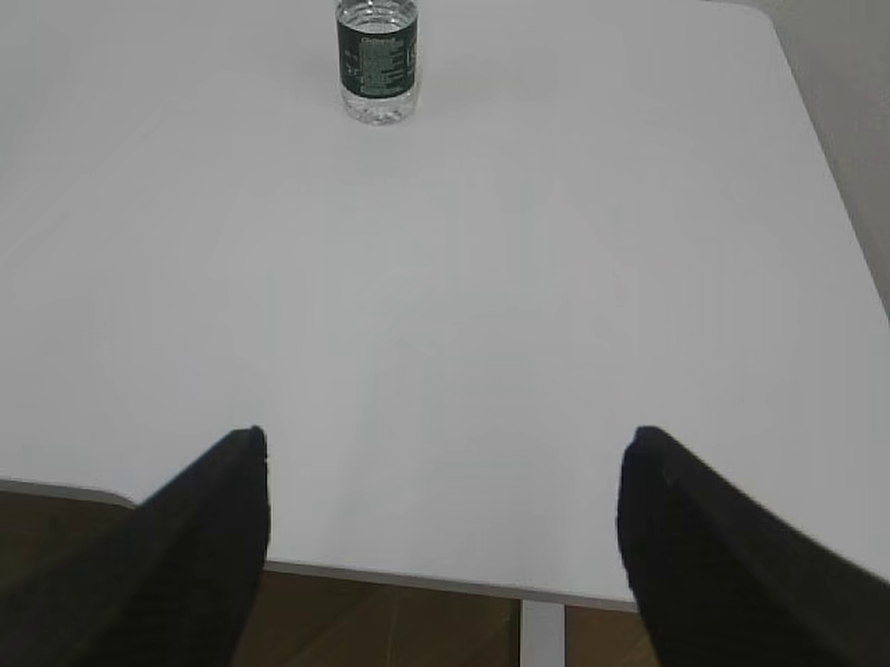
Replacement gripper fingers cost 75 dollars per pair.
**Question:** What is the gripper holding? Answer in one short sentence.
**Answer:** The gripper isn't holding anything.

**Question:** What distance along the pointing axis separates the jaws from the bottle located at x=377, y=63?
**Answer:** Roughly 43.0 cm.

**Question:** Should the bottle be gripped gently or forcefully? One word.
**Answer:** Gently

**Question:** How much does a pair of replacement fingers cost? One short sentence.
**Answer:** A pair costs 75 dollars.

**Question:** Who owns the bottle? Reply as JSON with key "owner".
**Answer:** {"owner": "can't tell from the photo"}

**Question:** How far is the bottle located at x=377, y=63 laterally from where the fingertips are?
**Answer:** Left by 3.8 cm.

